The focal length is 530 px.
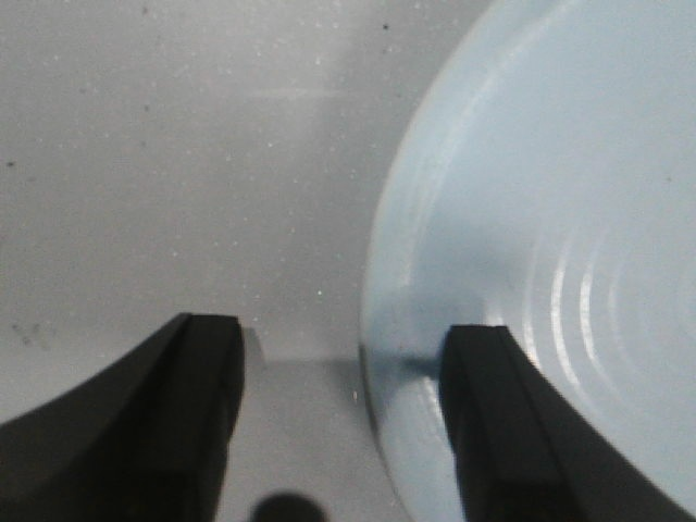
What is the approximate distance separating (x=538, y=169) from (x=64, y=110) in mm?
111

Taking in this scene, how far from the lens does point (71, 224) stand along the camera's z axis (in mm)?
129

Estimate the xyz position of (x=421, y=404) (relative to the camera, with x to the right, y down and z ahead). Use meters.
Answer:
(0.018, 0.042, 0.134)

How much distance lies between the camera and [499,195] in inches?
5.03

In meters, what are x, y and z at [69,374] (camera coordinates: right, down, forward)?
(-0.071, 0.035, 0.137)

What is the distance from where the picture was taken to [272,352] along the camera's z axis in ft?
0.45

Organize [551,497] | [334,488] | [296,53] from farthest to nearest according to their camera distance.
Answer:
[334,488]
[296,53]
[551,497]

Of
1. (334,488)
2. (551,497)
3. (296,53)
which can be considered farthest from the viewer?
(334,488)

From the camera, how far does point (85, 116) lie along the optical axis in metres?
0.12

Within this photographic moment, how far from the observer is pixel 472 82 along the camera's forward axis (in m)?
0.12

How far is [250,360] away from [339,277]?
3.2 centimetres

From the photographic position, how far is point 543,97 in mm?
124

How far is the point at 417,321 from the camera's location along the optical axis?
0.433 feet

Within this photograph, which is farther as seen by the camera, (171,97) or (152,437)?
(171,97)

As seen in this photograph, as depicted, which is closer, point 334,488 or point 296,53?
point 296,53

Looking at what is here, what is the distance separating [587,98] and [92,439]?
12.0 centimetres

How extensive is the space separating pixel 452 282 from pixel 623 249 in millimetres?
43

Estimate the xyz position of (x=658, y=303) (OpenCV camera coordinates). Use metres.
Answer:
(0.078, 0.017, 0.136)

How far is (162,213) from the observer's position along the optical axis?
0.13 metres

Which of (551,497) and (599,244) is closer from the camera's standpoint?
(551,497)

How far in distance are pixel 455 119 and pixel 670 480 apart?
11.4 centimetres

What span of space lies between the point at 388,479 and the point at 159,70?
0.12 metres

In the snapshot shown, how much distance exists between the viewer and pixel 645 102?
127 mm
